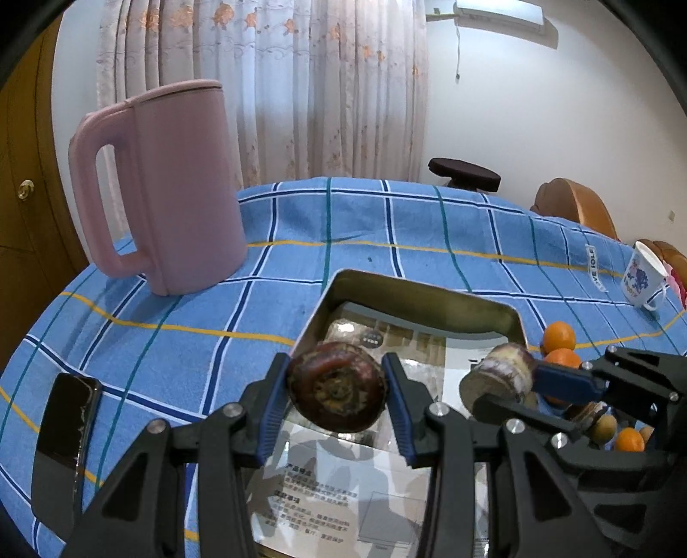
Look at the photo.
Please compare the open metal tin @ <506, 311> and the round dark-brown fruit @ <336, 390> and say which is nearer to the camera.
the round dark-brown fruit

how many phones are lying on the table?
just one

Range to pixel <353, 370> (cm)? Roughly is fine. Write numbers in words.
ten centimetres

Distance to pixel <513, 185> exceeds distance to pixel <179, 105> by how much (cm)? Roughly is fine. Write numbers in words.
one hundred seventy-one centimetres

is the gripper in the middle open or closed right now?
it's closed around a round, dark brown thing.

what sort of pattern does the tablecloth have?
it's a blue plaid with white, navy, green and yellow lines.

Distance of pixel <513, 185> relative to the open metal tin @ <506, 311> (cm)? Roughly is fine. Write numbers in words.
two hundred forty-seven centimetres

